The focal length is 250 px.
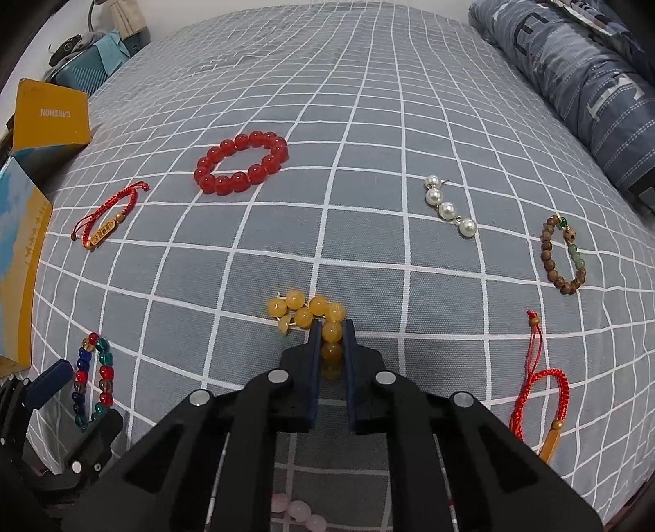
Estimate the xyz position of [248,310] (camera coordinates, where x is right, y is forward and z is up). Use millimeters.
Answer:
(-45, 125, -23)

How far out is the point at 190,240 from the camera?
0.473ft

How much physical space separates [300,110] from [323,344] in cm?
22.7

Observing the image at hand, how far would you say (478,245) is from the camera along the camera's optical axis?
14.4 cm

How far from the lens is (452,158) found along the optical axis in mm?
186

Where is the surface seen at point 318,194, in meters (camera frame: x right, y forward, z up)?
(-0.011, 0.161, 0.047)

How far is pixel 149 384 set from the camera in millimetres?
104

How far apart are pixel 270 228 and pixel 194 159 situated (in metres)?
0.12

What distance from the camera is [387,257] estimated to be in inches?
5.50

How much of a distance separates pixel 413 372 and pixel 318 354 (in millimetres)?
52

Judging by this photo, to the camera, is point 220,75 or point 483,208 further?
point 220,75

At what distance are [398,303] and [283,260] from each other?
0.07m

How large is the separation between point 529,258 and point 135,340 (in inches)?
10.52

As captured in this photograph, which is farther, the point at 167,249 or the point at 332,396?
the point at 167,249

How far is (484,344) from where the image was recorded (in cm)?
11.7

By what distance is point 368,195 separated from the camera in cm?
16.0

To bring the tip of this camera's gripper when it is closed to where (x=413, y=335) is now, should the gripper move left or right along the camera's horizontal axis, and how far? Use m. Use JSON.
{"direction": "right", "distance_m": 0.039}

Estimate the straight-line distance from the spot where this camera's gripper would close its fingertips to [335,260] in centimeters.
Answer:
4.1

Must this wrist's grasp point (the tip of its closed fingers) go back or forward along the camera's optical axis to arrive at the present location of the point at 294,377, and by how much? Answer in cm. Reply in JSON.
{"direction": "back", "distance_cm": 4.9}

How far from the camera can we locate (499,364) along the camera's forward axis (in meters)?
0.11

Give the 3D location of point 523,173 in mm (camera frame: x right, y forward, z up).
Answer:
(184, 182, 91)

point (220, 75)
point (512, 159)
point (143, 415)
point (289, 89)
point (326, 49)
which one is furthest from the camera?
point (326, 49)

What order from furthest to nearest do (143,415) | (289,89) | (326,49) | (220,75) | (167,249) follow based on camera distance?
(326,49)
(220,75)
(289,89)
(167,249)
(143,415)

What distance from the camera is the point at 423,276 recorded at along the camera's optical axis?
135 mm

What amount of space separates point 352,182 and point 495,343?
13.7 cm

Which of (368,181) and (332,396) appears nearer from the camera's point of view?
(332,396)

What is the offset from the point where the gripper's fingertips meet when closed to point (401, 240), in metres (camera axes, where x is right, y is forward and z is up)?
(0.038, 0.015, 0.052)
